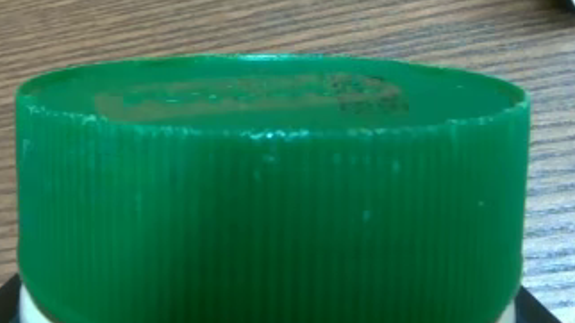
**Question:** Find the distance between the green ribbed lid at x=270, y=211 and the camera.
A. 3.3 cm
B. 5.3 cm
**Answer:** B

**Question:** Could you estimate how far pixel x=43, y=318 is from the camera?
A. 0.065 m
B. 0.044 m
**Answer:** A

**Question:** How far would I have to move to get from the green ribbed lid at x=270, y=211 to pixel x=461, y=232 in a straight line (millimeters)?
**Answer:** 22 mm.

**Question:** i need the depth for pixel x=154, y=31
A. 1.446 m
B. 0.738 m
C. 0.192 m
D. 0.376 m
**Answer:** C

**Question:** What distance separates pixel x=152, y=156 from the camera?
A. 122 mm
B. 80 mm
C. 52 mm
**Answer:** C

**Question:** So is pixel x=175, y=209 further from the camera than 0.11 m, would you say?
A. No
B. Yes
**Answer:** A

